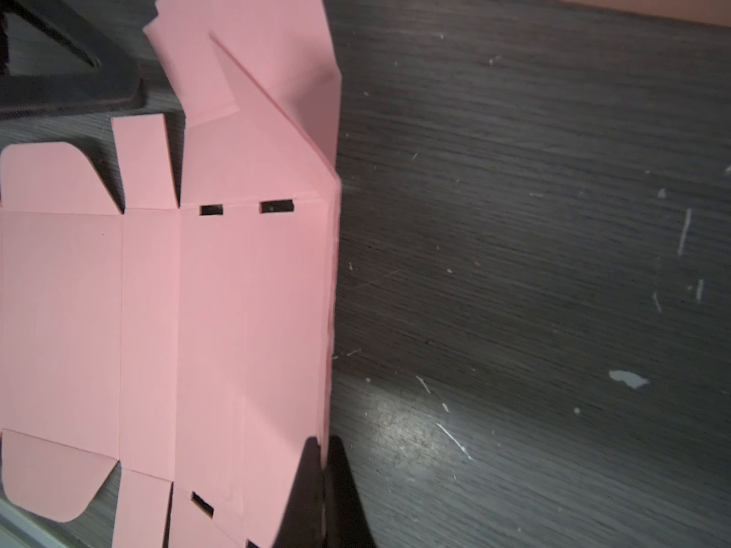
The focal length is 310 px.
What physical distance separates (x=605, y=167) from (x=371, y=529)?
18.3 centimetres

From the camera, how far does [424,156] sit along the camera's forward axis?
0.476 feet

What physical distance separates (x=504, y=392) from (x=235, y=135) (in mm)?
163

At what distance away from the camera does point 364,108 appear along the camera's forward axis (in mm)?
147

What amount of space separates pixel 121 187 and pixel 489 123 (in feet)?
0.625

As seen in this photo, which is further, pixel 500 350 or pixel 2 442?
pixel 2 442

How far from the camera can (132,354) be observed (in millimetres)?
152

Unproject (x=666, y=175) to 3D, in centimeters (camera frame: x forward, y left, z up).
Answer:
(13.6, -11.4, 3.6)

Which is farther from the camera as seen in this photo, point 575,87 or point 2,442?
point 2,442

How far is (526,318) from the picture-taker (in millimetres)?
143

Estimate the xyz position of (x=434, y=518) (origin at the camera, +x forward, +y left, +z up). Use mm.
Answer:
(149, -31, -108)

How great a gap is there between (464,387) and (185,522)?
153 mm

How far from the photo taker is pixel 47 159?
157 mm

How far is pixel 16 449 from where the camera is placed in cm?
16.9

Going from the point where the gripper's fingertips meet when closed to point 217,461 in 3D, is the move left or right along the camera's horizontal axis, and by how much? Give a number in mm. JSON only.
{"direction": "left", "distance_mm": 56}

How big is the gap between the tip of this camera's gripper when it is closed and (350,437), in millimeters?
65

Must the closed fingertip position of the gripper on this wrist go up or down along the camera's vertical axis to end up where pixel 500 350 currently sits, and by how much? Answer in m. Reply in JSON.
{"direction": "up", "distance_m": 0.019}

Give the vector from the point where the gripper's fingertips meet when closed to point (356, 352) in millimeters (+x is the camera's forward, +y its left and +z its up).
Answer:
(58, -9, 15)

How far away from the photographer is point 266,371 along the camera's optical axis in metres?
0.127

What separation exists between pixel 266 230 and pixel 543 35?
0.451 ft

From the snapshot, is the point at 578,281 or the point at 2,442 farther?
the point at 2,442

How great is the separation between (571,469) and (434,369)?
6.6 centimetres

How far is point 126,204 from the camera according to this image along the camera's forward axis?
0.154 m

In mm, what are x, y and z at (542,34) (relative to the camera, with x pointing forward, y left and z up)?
(139, -71, 92)

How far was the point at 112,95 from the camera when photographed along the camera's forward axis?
0.376 feet
